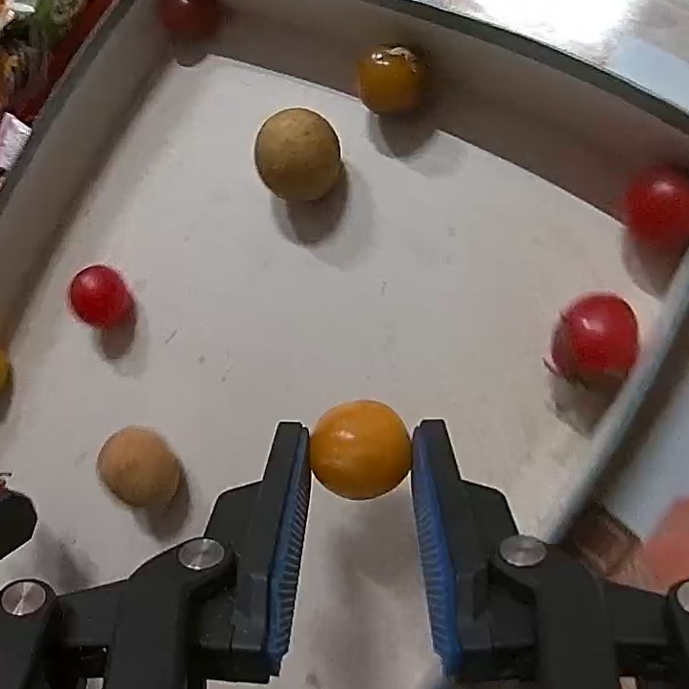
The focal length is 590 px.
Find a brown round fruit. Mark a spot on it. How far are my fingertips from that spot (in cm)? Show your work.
Where the fingertips would meet: at (362, 456), depth ~ 12.9 cm
Brown round fruit: at (299, 164), depth ~ 16.1 cm
Ahead = object depth - fingertip depth = 16.1 - 12.9 = 3.2 cm
Right of the fingertips ~ -1.7 cm
Down from the fingertips ~ -7.2 cm
Distance = sqrt(ahead**2 + right**2 + down**2) = sqrt(3.2**2 + (-1.7)**2 + (-7.2)**2) = 8.1 cm
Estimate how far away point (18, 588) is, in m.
0.07
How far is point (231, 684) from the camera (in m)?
0.15
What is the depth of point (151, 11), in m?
0.20
